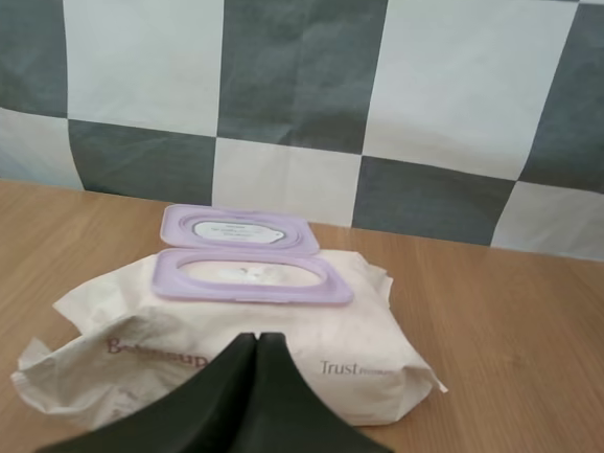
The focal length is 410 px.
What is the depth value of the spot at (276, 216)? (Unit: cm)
33.9 cm.
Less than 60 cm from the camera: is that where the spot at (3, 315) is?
Yep.
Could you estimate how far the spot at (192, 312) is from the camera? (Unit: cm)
21.4 cm.
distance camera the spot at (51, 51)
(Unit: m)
0.415 m.
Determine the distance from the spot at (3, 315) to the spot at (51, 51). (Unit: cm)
27.4 cm.
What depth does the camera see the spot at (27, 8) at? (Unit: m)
0.402 m.
